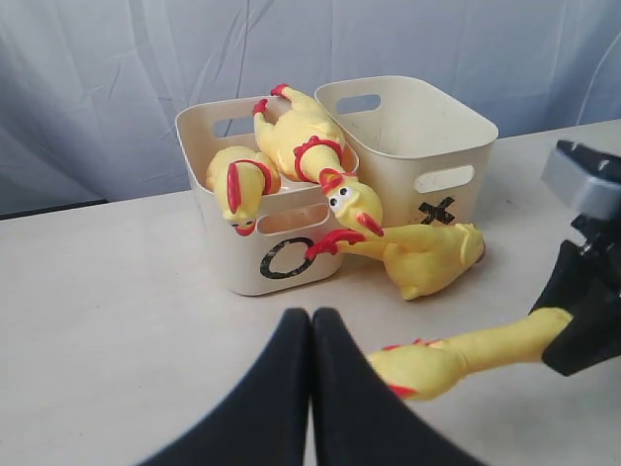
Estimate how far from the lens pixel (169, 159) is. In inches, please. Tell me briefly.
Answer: The estimated depth of pixel (169, 159) from the camera is 34.8 inches.
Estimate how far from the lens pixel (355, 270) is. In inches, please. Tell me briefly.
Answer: The estimated depth of pixel (355, 270) from the camera is 23.8 inches.
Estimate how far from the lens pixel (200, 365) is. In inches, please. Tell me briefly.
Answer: The estimated depth of pixel (200, 365) from the camera is 19.3 inches.
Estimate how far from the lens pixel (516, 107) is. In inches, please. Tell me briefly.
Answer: The estimated depth of pixel (516, 107) from the camera is 39.6 inches.
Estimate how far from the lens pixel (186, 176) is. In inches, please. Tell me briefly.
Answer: The estimated depth of pixel (186, 176) from the camera is 36.0 inches.
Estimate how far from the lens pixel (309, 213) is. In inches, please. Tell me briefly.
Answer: The estimated depth of pixel (309, 213) from the camera is 20.7 inches.
